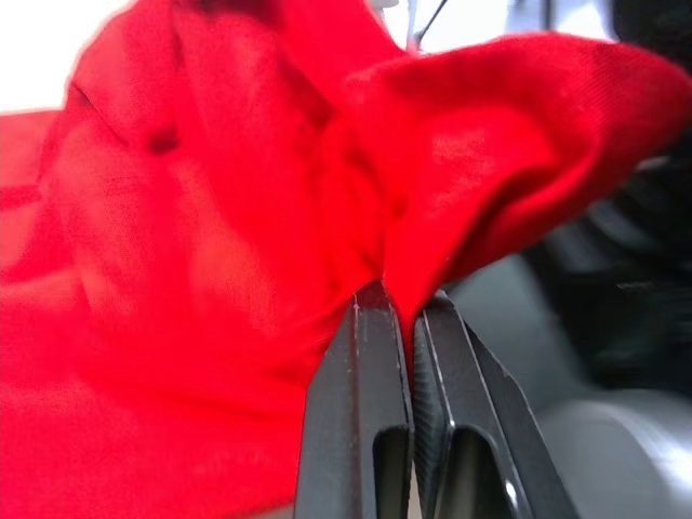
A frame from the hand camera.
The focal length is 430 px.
* **depth reading for pixel x=338, y=262:** 10.2 cm
* **pixel x=418, y=315 to pixel x=585, y=156 dist:** 3.6 cm
* **far object pixel x=588, y=173 vs pixel x=229, y=257:** Pixel x=229, y=257
* **measured depth of pixel x=585, y=156:** 6.5 cm
* **pixel x=418, y=315 depth estimate:** 7.4 cm
* **Euclidean pixel x=370, y=81–pixel x=390, y=295:** 4.0 cm
* **d(pixel x=229, y=257, pixel x=588, y=173):** 8.3 cm
